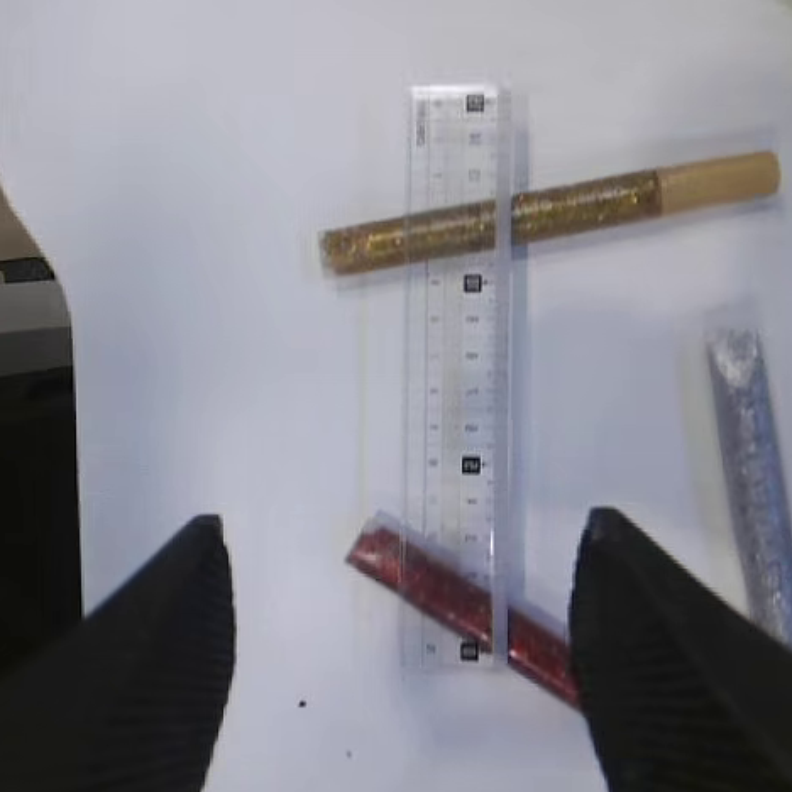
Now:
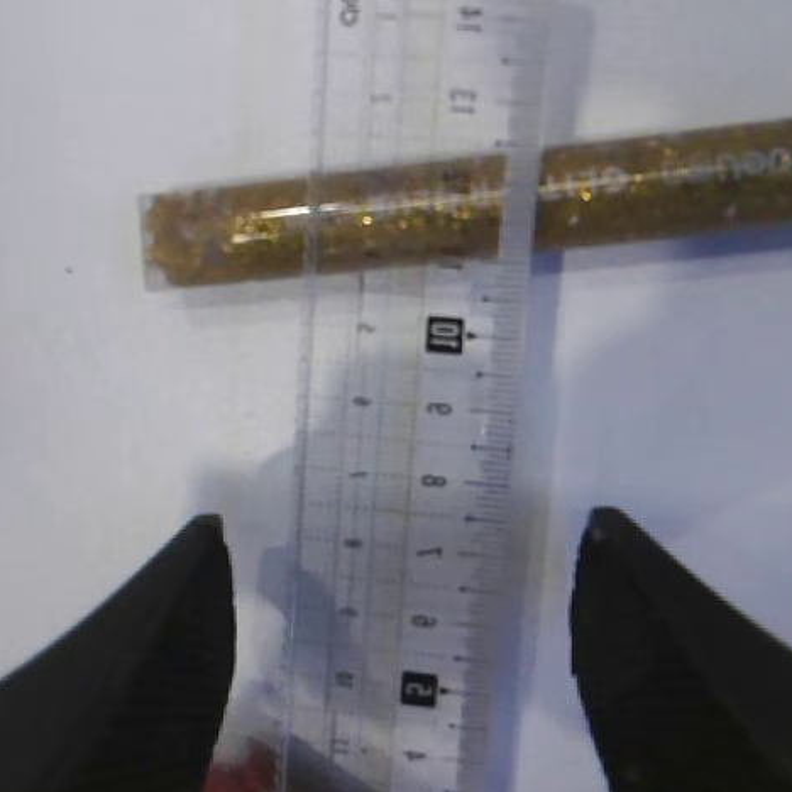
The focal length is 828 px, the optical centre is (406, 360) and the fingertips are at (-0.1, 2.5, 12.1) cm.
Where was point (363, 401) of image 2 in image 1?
[434, 329]
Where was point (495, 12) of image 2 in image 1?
[486, 135]
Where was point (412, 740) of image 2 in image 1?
[469, 493]
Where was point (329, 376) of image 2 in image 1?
[416, 316]
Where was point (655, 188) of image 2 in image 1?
[565, 208]
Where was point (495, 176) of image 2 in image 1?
[491, 208]
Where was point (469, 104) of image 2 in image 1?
[477, 176]
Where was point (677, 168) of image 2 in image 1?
[574, 199]
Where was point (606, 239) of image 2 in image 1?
[546, 235]
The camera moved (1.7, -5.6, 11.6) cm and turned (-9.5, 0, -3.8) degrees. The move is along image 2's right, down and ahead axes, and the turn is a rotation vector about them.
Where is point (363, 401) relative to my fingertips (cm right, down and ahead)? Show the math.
In image 1: (434, 329)
Lens distortion: small
With the camera's turn undone = (434, 329) rotated by (9.5, 0, 3.8) degrees = (441, 191)
Shift in y = 191 − 401 = -210 px
Pixels from centre = 191 − 360 = -169 px
Depth = (focal length × move down − pixels from centre × move ahead) ÷ shift = (828 × (-5.6) − (-169) × 11.6) ÷ (-210) = (-4636.8 − (-1960.4)) ÷ (-210) = -2676.4 ÷ (-210) = 12.7 cm
Right of the camera = (x − centre x) × depth ÷ focal length = (363 − 406) × 12.7 ÷ 828 = -0.7 cm
Down from the camera = (y − centre y) × depth ÷ focal length = (401 − 360) × 12.7 ÷ 828 = 0.6 cm
From the fingertips = (right, down, depth) − fingertips = (-0.7, 0.6, 12.7) − (-0.1, 2.5, 12.1) = (-0.6, -1.9, 0.6) cm
Would closing now pinch that exact spot? maybe
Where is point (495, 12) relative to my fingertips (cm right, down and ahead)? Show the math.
In image 1: (486, 135)
Lens distortion: small, but the parallax is too slight for a reliable depth
Estimated depth ≈ 10.8 cm
Right of the camera = (x − centre x) × depth ÷ focal length = (495 − 406) × 10.8 ÷ 828 = 1.2 cm
Down from the camera = (y − centre y) × depth ÷ focal length = (12 − 360) × 10.8 ÷ 828 = -4.5 cm
From the fingertips = (right, down, depth) − fingertips = (1.2, -4.5, 10.8) − (-0.1, 2.5, 12.1) = (1.3, -7.0, -1.3) cm
Would closing now pinch that exact spot? no
